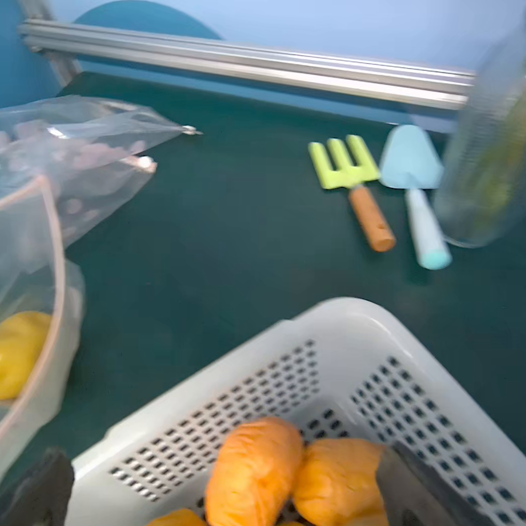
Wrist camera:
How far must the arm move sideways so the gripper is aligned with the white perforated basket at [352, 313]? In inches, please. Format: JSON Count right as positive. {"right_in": 3.7}
